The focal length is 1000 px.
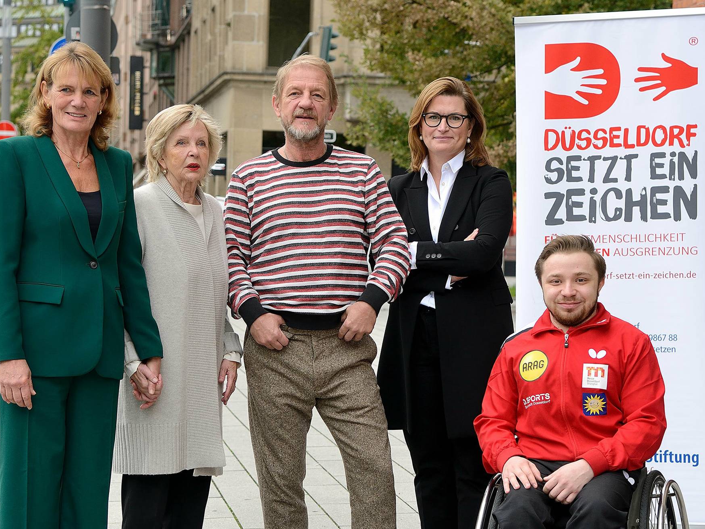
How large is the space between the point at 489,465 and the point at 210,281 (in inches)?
49.4

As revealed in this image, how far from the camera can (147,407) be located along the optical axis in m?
3.75

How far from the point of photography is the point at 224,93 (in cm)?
3077

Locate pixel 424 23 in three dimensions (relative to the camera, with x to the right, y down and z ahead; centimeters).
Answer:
(108, -360, 1497)

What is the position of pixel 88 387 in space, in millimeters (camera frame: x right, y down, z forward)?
(-909, 424, 3479)

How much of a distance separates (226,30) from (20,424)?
2838 centimetres

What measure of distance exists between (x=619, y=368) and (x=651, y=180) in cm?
150

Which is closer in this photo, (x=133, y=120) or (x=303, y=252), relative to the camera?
(x=303, y=252)

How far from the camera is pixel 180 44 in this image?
45406 millimetres

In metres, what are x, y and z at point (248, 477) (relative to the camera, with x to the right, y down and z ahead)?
(-0.62, 1.28, 6.04)

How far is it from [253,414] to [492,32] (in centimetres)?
1124

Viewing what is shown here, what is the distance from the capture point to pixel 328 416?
3930 millimetres

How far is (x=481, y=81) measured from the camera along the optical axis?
16.4m

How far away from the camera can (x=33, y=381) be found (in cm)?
337

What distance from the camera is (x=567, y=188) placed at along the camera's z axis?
476 cm

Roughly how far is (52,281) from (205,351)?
2.34 ft

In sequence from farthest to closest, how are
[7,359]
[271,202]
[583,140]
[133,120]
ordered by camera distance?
[133,120] → [583,140] → [271,202] → [7,359]

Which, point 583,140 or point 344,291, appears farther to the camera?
point 583,140

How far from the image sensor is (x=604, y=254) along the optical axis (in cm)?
474

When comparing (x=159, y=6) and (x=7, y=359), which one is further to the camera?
(x=159, y=6)

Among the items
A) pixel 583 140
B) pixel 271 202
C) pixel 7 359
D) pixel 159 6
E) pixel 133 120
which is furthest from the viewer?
pixel 159 6

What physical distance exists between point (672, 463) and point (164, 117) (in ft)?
9.20

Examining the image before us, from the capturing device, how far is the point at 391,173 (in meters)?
28.7
